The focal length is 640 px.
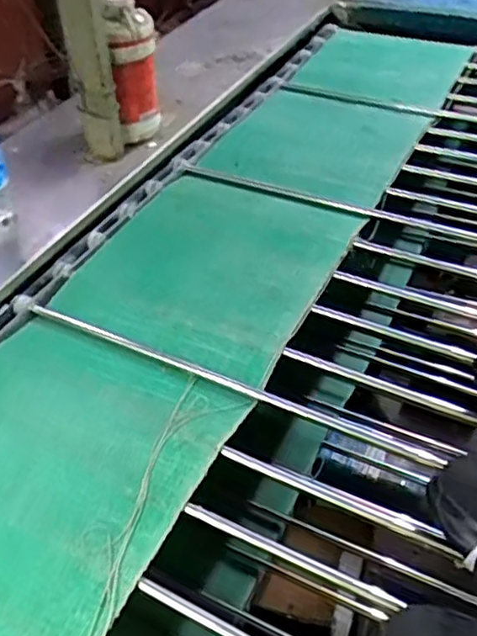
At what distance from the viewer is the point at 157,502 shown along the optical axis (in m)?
0.546

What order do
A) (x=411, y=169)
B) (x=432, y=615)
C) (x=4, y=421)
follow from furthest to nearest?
(x=411, y=169), (x=4, y=421), (x=432, y=615)

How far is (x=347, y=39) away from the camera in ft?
4.567

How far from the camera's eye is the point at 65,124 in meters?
0.899

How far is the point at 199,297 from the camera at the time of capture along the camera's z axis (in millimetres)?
752

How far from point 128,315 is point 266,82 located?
0.686 metres

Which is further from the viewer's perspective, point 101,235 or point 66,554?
point 101,235

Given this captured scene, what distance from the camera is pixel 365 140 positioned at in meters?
1.058

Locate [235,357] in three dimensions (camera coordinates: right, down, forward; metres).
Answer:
(-0.003, 0.042, 0.675)

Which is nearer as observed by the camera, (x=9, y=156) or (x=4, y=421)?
(x=4, y=421)

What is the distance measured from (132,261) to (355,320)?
0.929ft

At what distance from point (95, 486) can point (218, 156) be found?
1.980 ft

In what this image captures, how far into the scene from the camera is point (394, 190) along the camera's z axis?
3.055 ft

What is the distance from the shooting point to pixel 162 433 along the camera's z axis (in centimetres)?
60.5

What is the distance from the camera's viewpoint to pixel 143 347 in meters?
0.694

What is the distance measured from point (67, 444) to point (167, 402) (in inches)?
4.07

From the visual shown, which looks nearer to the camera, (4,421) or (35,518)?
(35,518)

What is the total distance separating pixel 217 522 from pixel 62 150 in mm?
615

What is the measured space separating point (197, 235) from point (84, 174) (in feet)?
0.631

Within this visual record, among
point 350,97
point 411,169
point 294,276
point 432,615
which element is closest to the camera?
point 432,615

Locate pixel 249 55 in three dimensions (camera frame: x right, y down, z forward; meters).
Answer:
(0.020, -0.489, 1.201)

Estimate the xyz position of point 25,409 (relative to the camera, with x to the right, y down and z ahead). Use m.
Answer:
(-0.208, 0.089, 0.623)

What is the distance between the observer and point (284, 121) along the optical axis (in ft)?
3.669
